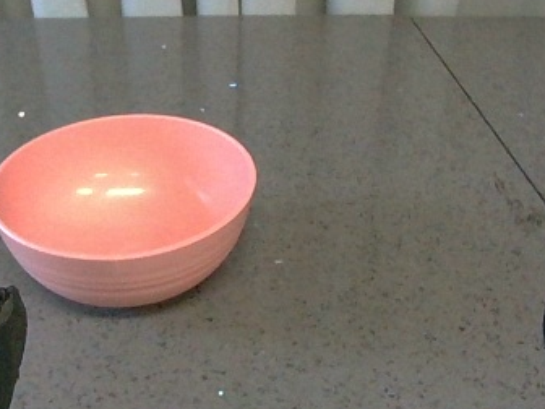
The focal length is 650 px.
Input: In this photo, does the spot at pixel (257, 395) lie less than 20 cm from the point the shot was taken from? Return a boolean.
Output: False
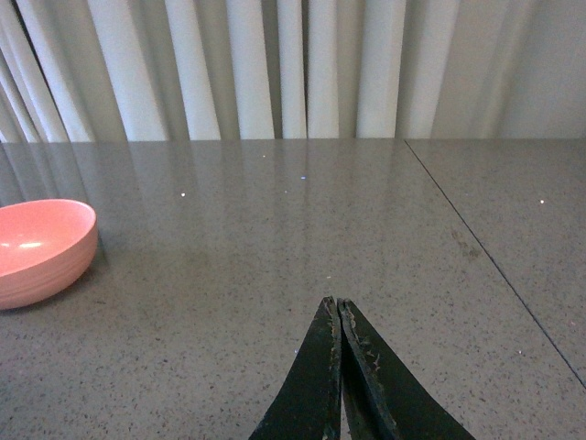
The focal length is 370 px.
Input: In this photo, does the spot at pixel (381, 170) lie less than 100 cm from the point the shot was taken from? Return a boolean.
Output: True
